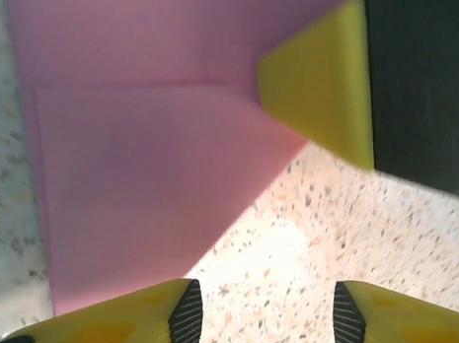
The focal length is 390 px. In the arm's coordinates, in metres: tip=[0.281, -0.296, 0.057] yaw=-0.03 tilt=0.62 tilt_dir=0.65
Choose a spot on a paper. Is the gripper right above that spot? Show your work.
Paper: pixel (144, 69)
Where the gripper would land: (204, 244)
Offset right in the picture ~ -0.019 m
Offset up in the picture ~ 0.058 m
Picture right, in the arm's axes = (cos(yaw), sin(yaw)) = (cos(-0.03), sin(-0.03)) = (1.000, -0.030)
Picture up, in the arm's axes = (-sin(yaw), cos(yaw)) = (0.030, 1.000)
Move = offset right * picture right + offset up * picture up = -0.019 * (1.000, -0.030) + 0.058 * (0.030, 1.000) = (-0.017, 0.059) m
Target = tip + move = (0.281, -0.296) + (-0.017, 0.059) = (0.264, -0.237) m
Distance to move = sqrt((-0.017)**2 + 0.059**2) = 0.061 m
Lined up (within 0.02 m)? 0.061 >= 0.02, so no
